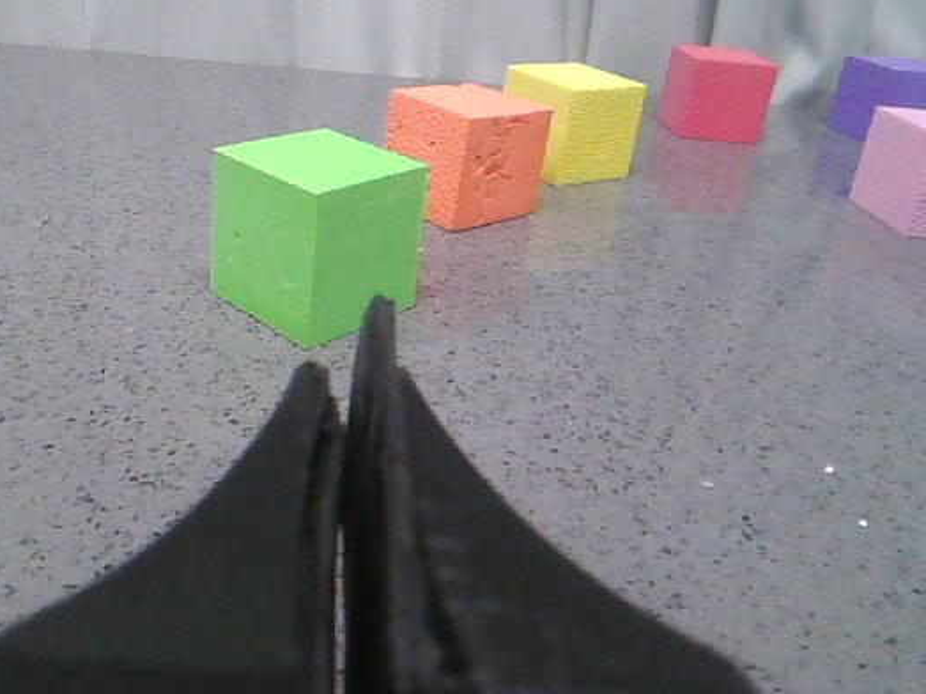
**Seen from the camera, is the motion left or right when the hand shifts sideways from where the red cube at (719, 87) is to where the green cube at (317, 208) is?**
left

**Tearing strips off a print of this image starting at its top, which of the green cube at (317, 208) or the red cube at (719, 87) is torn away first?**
the red cube

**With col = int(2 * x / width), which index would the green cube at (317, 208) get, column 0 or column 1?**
column 0

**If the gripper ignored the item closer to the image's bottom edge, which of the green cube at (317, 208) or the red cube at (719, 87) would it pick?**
the red cube

